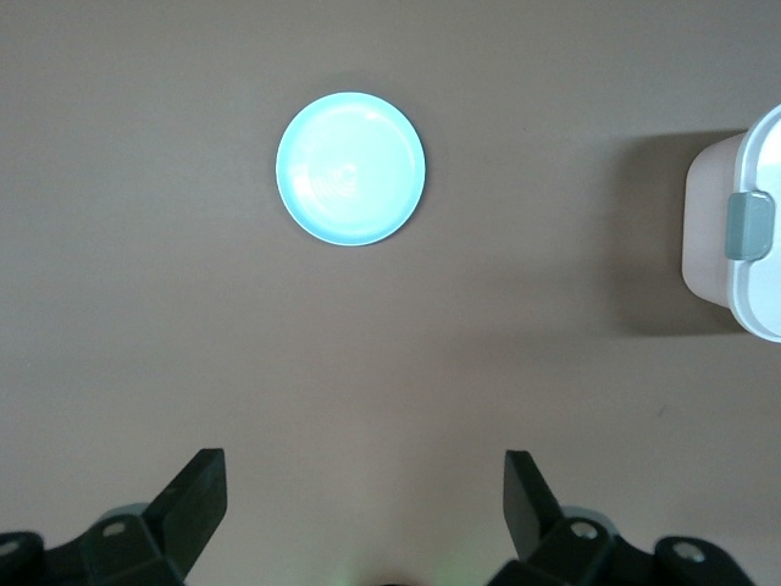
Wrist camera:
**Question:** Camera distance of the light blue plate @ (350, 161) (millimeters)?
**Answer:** 594 mm from the camera.

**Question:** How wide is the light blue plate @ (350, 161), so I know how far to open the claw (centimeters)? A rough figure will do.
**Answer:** Just about 18 cm.

